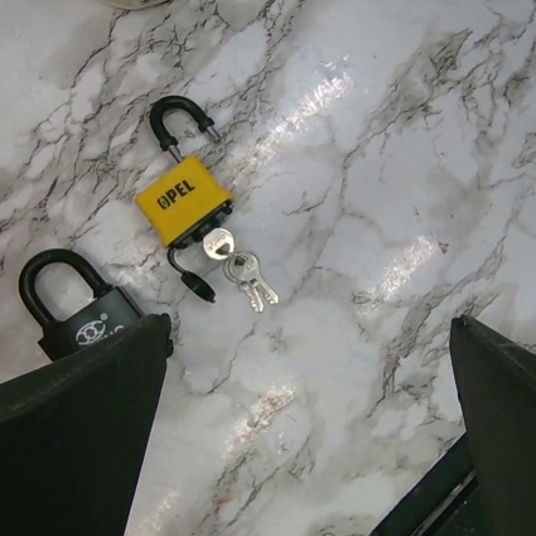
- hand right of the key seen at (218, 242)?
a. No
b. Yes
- b
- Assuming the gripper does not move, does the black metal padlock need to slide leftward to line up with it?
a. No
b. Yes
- a
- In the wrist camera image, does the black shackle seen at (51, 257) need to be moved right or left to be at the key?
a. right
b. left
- a
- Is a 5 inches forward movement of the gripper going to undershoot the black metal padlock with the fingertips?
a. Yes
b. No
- b
